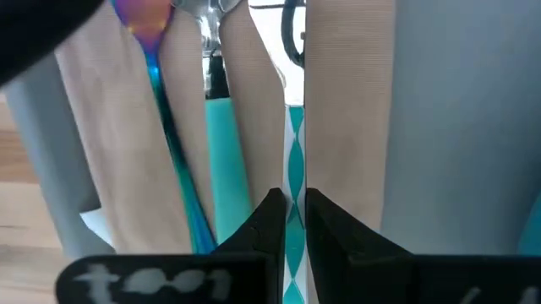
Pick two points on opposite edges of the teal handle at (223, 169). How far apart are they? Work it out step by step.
Real size ≈ 1.6 cm
Opposite edges: (210, 171), (244, 168)
Apparent size = √((244 - 210)² + (171 - 168)²) = 34 px
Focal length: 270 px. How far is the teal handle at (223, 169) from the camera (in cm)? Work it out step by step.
Distance = focal length × real size / apparent size = 270 × 1.6 / 34 = 12.7 cm
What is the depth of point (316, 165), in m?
0.123
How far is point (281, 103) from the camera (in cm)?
11.6
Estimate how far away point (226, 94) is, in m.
0.116
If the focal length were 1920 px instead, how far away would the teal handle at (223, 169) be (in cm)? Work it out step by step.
Distance = focal length × real size / apparent size = 1920 × 1.6 / 34 = 90.4 cm
